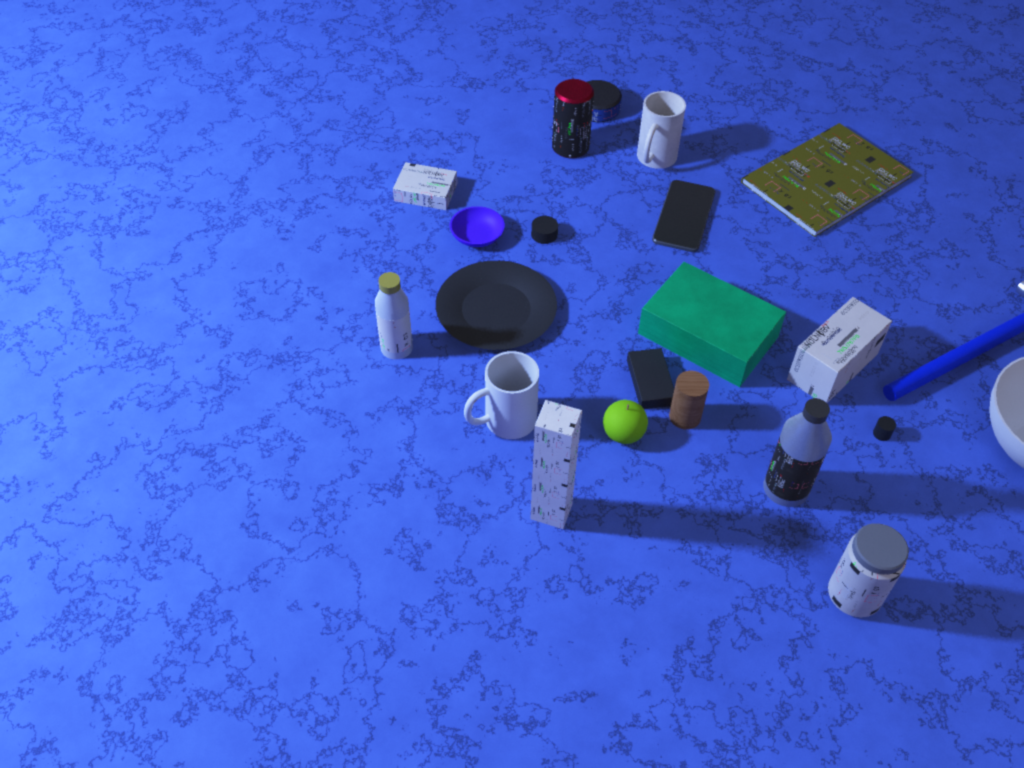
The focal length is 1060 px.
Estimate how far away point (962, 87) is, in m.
1.981
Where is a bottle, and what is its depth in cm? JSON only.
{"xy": [799, 455], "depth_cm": 131.6}
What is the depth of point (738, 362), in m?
1.495
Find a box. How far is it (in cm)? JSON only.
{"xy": [838, 350], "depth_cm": 147.7}
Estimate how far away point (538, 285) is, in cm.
163.4
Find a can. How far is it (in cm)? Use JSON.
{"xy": [572, 118], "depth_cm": 177.0}
